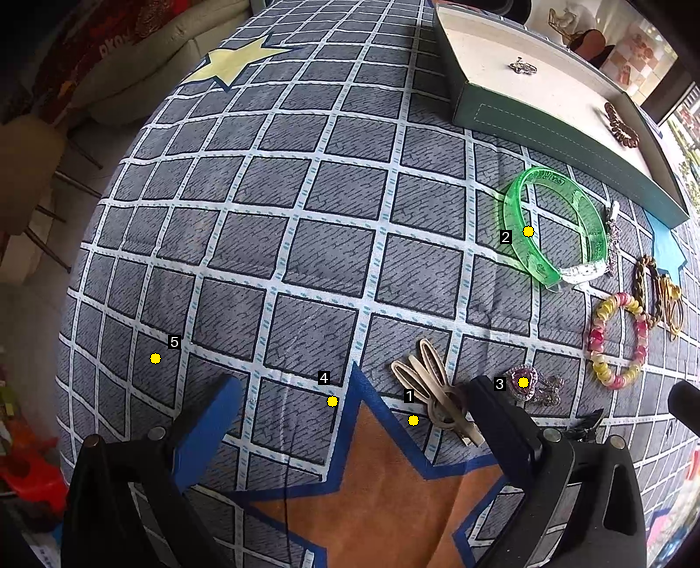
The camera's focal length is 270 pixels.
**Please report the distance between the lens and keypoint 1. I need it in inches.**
3.7 inches

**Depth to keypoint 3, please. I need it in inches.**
3.7 inches

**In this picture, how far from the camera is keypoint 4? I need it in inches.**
3.8 inches

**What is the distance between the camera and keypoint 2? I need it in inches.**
4.2 inches

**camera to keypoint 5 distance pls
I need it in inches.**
4.0 inches

